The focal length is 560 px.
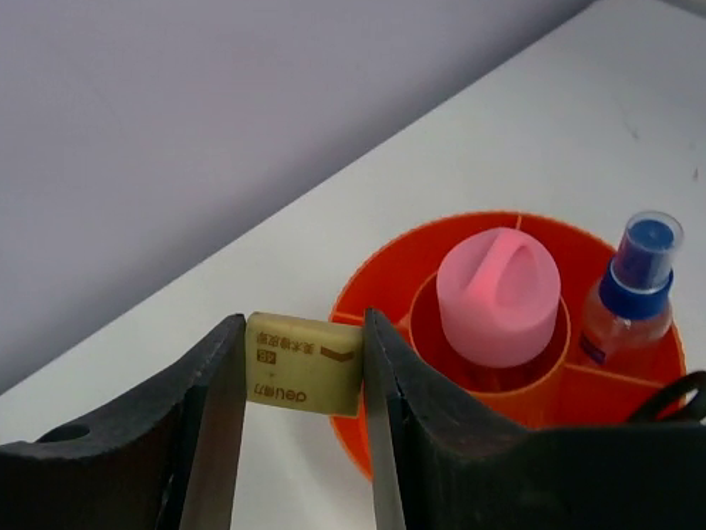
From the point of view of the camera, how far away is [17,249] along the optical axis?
1.173 feet

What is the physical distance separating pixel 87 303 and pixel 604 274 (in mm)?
361

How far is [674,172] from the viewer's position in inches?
14.72

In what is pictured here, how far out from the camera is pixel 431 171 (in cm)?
42.3

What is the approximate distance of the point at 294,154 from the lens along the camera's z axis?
43.5cm

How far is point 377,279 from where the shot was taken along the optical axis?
27.9cm

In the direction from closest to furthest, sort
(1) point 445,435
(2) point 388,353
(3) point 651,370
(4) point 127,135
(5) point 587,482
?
(5) point 587,482, (1) point 445,435, (2) point 388,353, (3) point 651,370, (4) point 127,135

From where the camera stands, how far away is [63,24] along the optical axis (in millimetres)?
290

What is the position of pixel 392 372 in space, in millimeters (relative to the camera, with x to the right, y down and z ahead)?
(7, 19, 102)

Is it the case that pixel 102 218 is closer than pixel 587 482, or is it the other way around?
pixel 587 482

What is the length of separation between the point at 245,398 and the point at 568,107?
378 mm

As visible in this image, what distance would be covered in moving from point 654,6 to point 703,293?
0.28 meters

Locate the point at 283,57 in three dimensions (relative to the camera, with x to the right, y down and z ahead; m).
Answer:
(-0.048, -0.141, 0.377)

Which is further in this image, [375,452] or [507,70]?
[507,70]

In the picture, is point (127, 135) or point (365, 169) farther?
point (365, 169)

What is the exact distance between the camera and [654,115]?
40.4 centimetres

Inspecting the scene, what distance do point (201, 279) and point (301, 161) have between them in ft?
0.40

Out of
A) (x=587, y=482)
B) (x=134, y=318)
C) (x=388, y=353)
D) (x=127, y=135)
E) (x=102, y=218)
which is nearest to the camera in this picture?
(x=587, y=482)

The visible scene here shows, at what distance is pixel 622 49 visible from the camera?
0.45 metres

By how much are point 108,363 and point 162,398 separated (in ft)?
1.11

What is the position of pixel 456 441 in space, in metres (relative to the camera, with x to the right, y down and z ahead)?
(0.013, 0.022, 0.070)

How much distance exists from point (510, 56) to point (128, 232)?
0.36 m

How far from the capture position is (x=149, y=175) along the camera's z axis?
37.7 centimetres
